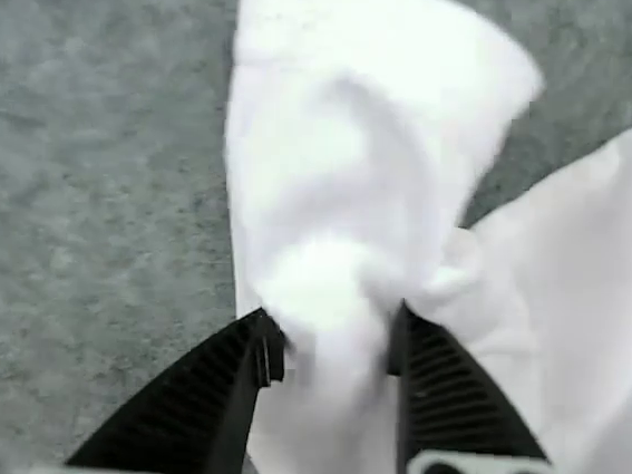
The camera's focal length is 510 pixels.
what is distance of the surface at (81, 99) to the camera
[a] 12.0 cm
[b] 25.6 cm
[a] 12.0 cm
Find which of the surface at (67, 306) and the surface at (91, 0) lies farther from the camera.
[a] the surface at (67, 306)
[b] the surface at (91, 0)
[a] the surface at (67, 306)
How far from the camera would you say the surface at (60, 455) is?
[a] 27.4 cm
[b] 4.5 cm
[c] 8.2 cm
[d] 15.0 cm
[d] 15.0 cm
